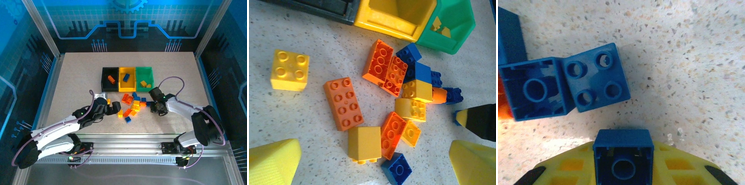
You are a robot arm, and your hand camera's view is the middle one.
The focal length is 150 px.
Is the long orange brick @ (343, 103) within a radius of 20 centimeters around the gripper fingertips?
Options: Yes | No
Yes
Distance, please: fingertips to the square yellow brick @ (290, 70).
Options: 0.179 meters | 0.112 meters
0.112 meters
